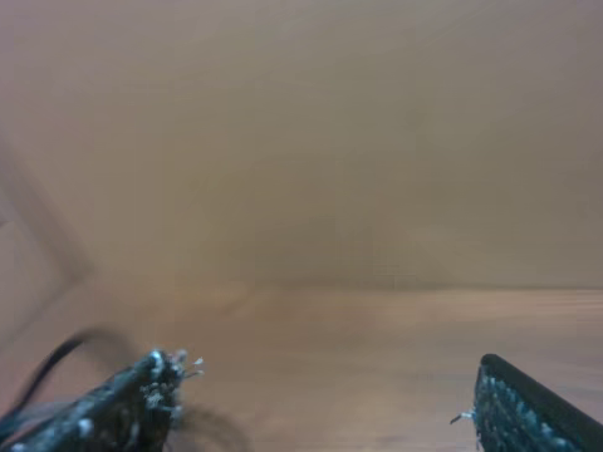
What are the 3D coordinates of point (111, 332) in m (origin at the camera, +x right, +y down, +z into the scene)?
(-0.376, 0.211, 0.838)

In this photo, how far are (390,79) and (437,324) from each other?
14.01 inches

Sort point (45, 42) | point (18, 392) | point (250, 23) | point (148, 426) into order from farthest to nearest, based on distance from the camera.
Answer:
point (18, 392)
point (45, 42)
point (250, 23)
point (148, 426)

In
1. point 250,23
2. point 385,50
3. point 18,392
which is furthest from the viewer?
point 18,392

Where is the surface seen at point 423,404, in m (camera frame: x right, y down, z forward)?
(0.156, 0.227, 0.505)

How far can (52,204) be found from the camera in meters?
0.922

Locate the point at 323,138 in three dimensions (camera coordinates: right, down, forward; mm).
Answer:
(32, -123, 575)

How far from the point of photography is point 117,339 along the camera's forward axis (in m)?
0.810

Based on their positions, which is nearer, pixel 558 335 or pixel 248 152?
pixel 558 335

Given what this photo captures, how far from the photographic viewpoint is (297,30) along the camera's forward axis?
1.634 ft

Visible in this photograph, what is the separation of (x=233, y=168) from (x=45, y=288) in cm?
62.7

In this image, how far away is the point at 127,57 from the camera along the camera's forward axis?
61.7 cm

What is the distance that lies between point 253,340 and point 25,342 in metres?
0.548

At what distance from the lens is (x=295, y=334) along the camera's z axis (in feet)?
2.199

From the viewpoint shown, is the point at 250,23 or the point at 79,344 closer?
the point at 250,23

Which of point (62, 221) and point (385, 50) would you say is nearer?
point (385, 50)

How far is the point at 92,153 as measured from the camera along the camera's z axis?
2.535 ft

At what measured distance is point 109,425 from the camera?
0.232 ft

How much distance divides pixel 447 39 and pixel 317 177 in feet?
0.865

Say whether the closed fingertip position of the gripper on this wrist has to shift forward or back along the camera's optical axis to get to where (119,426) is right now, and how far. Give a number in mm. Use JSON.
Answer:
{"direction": "back", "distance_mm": 21}

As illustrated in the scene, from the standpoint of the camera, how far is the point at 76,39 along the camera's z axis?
635mm

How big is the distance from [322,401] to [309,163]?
33.7cm

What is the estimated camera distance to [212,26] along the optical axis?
0.538 metres

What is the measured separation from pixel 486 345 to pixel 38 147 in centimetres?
87.3

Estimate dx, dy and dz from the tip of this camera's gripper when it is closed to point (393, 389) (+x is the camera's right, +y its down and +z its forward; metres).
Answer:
(0.117, 0.184, 0.440)

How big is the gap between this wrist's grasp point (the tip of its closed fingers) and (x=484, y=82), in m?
0.459

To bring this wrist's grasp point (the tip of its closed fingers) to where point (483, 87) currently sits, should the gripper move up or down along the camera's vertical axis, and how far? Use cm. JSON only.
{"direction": "up", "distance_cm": 19.6}
